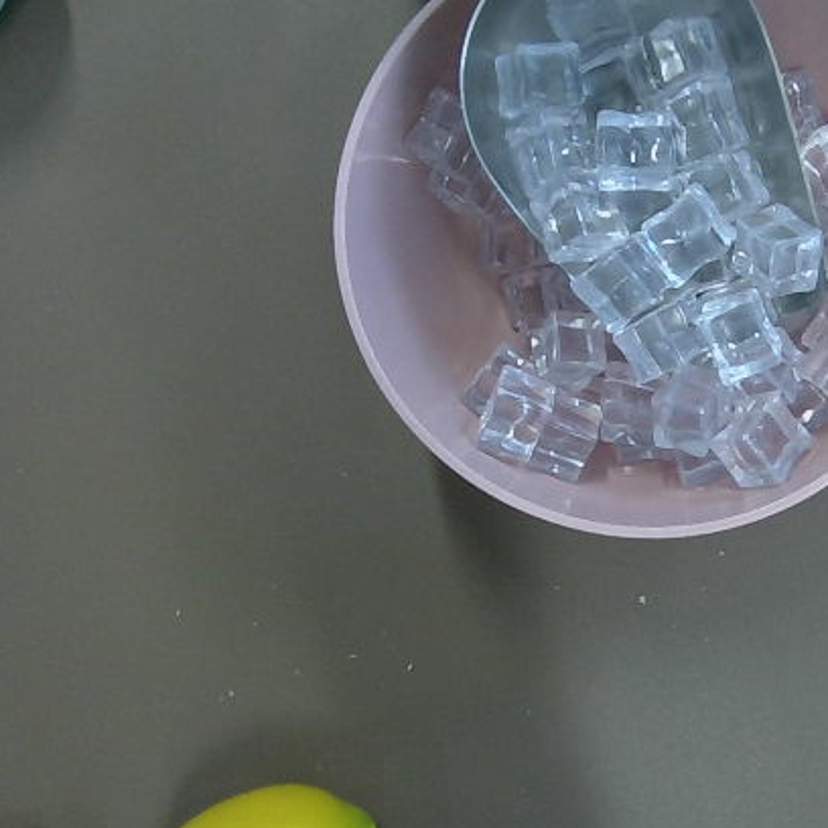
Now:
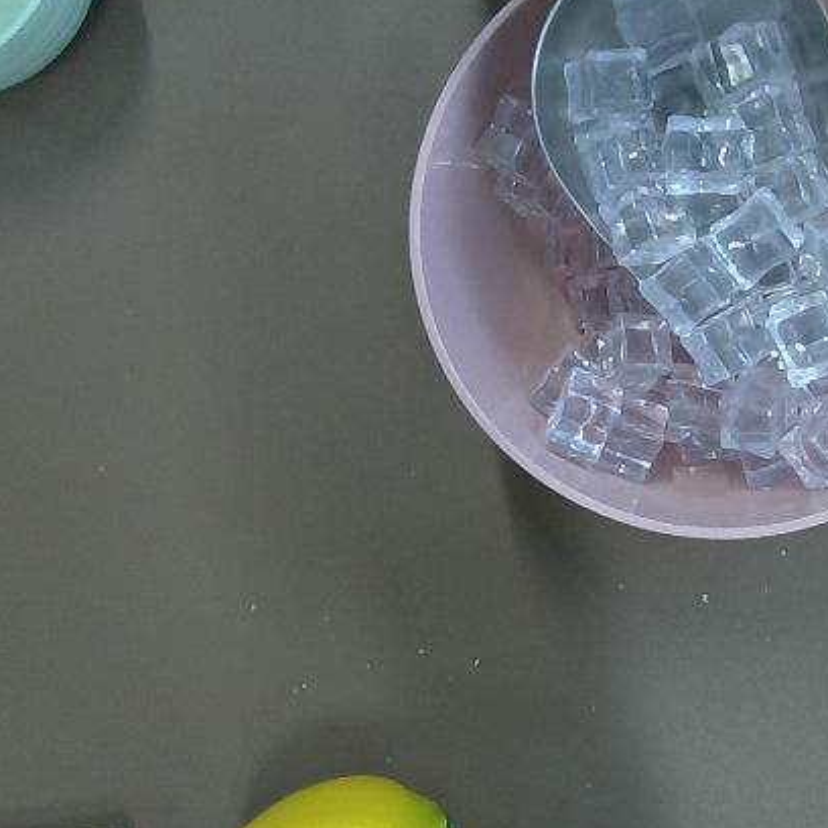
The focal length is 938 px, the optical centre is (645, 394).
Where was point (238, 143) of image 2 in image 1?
[164, 135]
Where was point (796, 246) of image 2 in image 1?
[727, 243]
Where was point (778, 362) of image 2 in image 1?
[711, 360]
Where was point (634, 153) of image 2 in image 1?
[566, 149]
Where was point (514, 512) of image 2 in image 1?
[449, 513]
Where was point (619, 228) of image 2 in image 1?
[551, 224]
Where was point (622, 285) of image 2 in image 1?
[555, 282]
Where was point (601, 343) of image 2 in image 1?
[535, 342]
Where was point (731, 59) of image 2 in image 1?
[663, 55]
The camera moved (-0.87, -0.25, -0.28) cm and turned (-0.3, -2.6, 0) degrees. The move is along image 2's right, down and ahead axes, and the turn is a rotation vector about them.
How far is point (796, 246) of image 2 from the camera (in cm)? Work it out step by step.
In image 1: (727, 243)
Lens distortion: small
Without the rotation = (727, 243) rotated by (0.3, 2.6, 0) degrees = (770, 237)
Shift in x = 770 - 796 = -26 px
Pixels from centre = 770 - 645 = 125 px
Depth = (focal length × move right - pixels from centre × move ahead) / shift = (938 × (-0.87) - 125 × (-0.28)) / (-26) = (-816.06 - (-35)) / (-26) = -781.06 / (-26) = 30.0 cm
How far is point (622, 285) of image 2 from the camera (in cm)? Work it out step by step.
In image 1: (555, 282)
Lens distortion: small
Without the rotation = (555, 282) rotated by (0.3, 2.6, 0) degrees = (598, 277)
Shift in x = 598 - 622 = -24 px
Pixels from centre = 598 - 645 = -47 px
Depth = (focal length × move right - pixels from centre × move ahead) / shift = (938 × (-0.87) - (-47) × (-0.28)) / (-24) = (-816.06 - 13.16) / (-24) = -829.22 / (-24) = 34.6 cm
